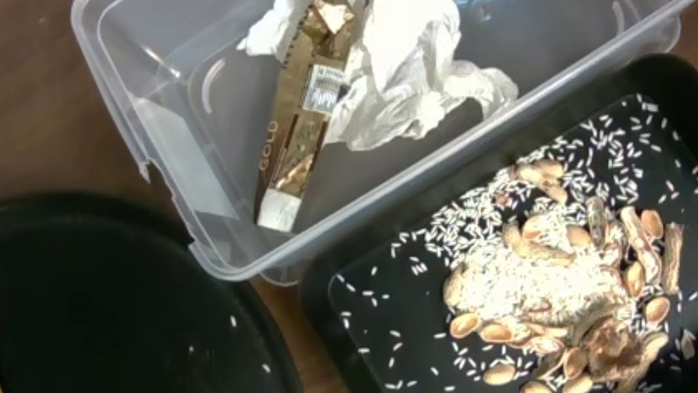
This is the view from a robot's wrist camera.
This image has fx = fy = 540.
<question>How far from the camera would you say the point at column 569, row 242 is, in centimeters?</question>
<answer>33.2</answer>
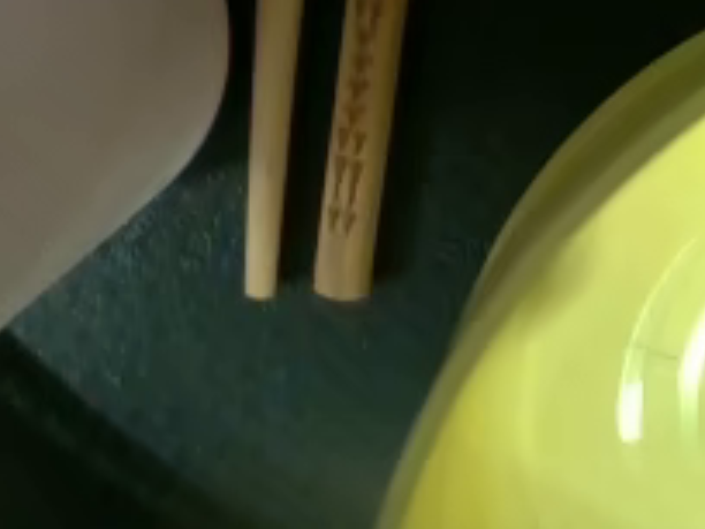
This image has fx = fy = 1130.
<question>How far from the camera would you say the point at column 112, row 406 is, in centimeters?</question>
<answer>18.9</answer>
